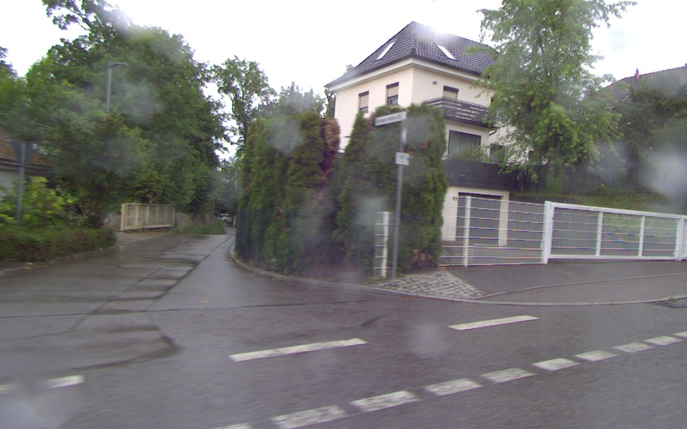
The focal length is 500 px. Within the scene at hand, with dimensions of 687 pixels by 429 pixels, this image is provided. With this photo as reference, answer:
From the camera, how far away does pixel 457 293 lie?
8.60 meters

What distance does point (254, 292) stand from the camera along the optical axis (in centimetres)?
1118

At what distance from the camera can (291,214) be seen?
10429 millimetres

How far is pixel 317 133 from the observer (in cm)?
1053

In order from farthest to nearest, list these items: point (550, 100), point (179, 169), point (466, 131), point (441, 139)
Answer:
point (179, 169) > point (466, 131) > point (550, 100) > point (441, 139)

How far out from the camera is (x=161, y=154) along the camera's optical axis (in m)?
27.4

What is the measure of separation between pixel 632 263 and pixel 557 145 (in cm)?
770

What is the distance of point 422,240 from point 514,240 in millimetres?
3078

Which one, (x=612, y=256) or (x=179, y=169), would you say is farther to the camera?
(x=179, y=169)

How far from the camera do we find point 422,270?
954 centimetres

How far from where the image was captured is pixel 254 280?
10.9m

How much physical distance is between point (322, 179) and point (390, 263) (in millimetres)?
2278

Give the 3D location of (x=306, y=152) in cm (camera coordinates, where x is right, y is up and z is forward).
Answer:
(-75, 124, 1028)

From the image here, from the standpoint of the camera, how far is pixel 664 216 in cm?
1449

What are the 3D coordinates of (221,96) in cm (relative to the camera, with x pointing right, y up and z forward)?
(-994, 926, 4100)

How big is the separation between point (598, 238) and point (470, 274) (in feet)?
17.7

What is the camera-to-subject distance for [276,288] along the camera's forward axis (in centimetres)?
1058

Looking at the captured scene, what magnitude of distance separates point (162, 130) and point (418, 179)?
74.9 ft

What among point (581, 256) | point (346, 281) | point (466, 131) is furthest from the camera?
point (466, 131)

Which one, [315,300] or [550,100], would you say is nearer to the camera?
[315,300]

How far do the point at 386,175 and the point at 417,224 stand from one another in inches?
42.7

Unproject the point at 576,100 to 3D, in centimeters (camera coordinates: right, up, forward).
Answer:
(936, 439, 1967)
